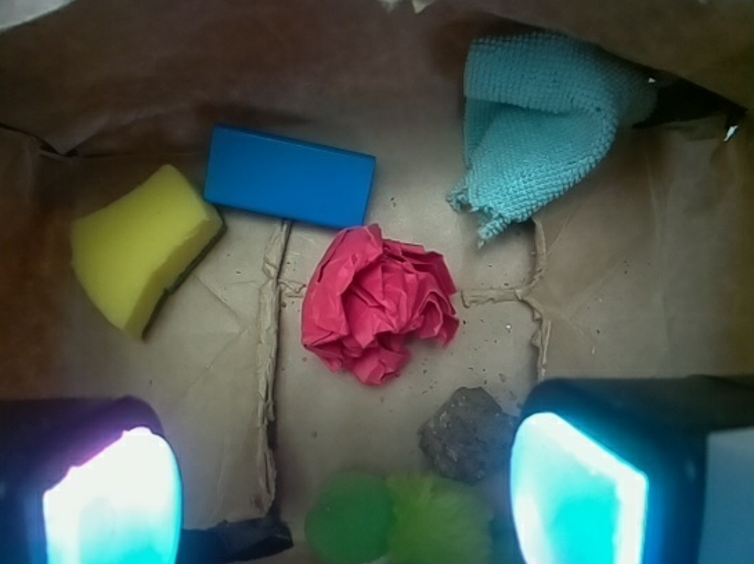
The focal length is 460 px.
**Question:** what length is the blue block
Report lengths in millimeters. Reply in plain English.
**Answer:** I'd put the blue block at 59 mm.

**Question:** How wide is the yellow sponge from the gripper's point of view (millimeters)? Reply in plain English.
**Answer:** Something like 54 mm.

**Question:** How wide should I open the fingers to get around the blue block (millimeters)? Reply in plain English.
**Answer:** 28 mm

